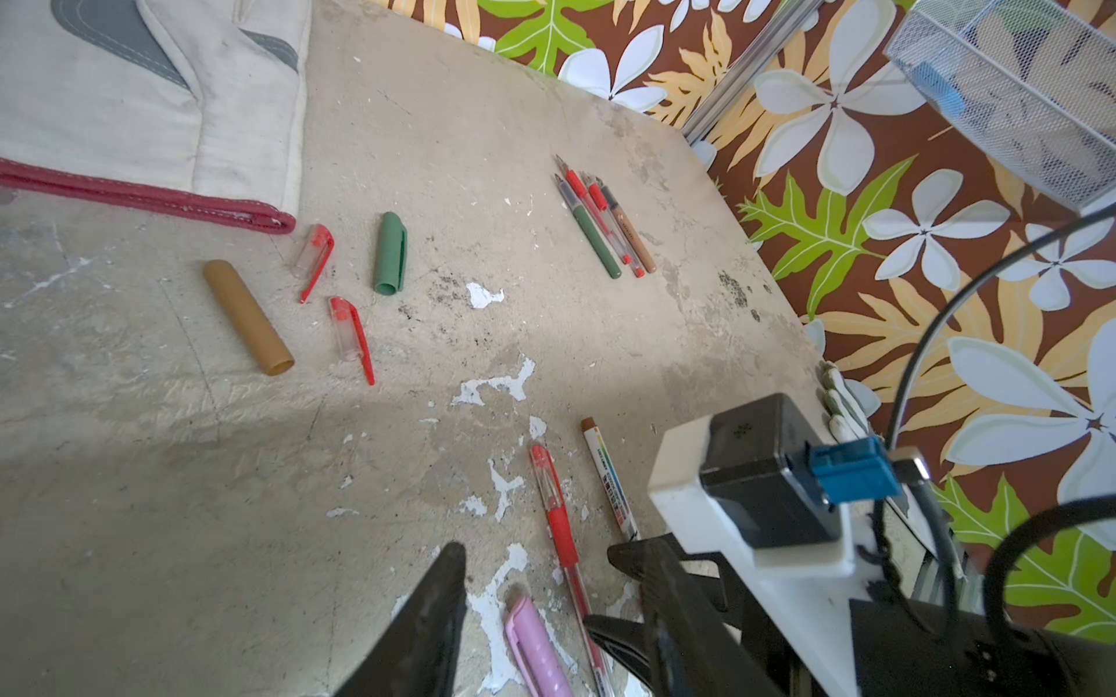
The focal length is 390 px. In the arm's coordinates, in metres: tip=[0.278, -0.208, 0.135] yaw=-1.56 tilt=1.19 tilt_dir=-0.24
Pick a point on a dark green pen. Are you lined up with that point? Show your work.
Dark green pen: pixel (575, 204)
Going straight down, the gripper lands at: (415, 610)
Gap right in the image ≈ 0.085 m
Gap up in the image ≈ 0.328 m
Image right, in the arm's axes = (cos(yaw), sin(yaw)) = (cos(-1.56), sin(-1.56)) = (0.011, -1.000)
Image up, in the arm's axes = (-sin(yaw), cos(yaw)) = (1.000, 0.011)
Move = gap right × image right + gap up × image up = 0.085 × (0.011, -1.000) + 0.328 × (1.000, 0.011) = (0.329, -0.081) m
New position = tip + move = (0.278, -0.208) + (0.329, -0.081) = (0.607, -0.289) m
Length of the move = √(0.329² + (-0.081)²) = 0.339 m
Lined up (within 0.02 m)? 0.339 ≥ 0.02, so no
